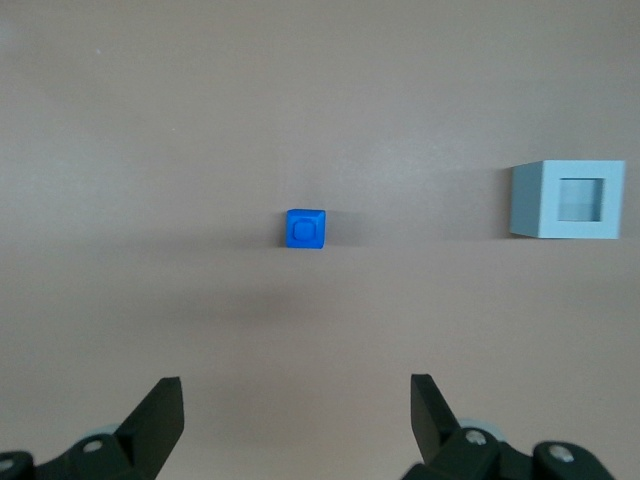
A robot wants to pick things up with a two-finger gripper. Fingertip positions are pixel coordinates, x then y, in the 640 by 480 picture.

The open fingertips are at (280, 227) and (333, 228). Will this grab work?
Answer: Yes

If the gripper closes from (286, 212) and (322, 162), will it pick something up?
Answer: No

